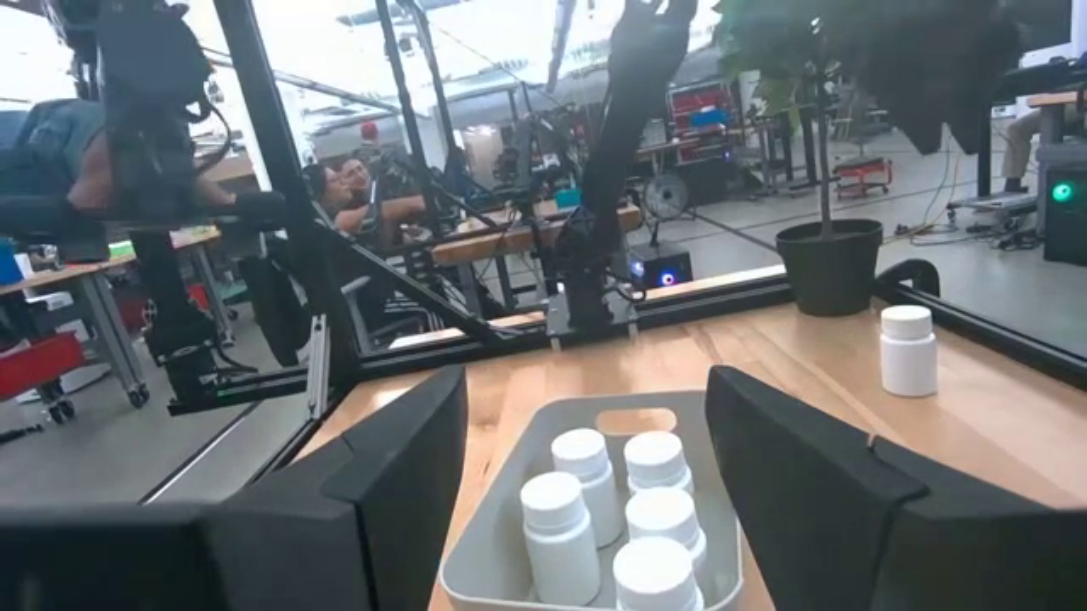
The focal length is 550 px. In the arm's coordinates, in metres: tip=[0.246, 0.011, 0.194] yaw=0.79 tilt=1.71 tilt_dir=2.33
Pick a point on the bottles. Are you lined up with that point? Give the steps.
Bottles: pixel (607, 506)
Spot straight below the gripper: below the picture
Gap right in the picture: about -0.003 m
Gap up in the picture: about 0.226 m
Picture right, in the arm's axes = (cos(yaw), sin(yaw)) = (cos(0.79), sin(0.79)) = (0.704, 0.710)
Picture up, in the arm's axes = (-sin(yaw), cos(yaw)) = (-0.710, 0.704)
Move = gap right * picture right + gap up * picture up = -0.003 * (0.704, 0.710) + 0.226 * (-0.710, 0.704) = (-0.163, 0.157) m
Goal = tip + move = (0.246, 0.011) + (-0.163, 0.157) = (0.083, 0.168) m
Distance to move = sqrt((-0.163)^2 + 0.157^2) = 0.226 m
Lined up (within 0.02 m)? 0.226 >= 0.02, so no
